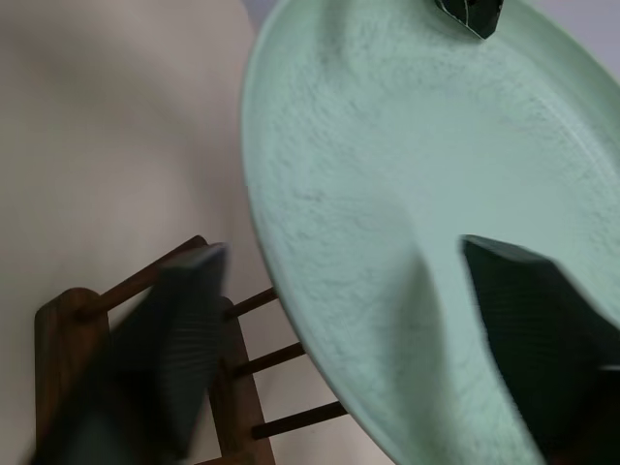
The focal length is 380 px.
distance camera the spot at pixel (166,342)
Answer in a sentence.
The spot at pixel (166,342) sits about 6.3 cm away.

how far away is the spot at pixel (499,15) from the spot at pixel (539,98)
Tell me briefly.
Approximately 4.5 cm.

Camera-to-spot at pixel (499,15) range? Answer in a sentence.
I'd estimate 18.2 cm.

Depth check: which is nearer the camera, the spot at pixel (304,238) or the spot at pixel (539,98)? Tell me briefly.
Going with the spot at pixel (304,238).

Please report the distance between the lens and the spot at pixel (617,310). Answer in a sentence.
It's 14.9 cm away.

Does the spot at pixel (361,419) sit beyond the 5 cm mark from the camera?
Yes

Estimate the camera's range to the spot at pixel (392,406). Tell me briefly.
Close to 9.6 cm.

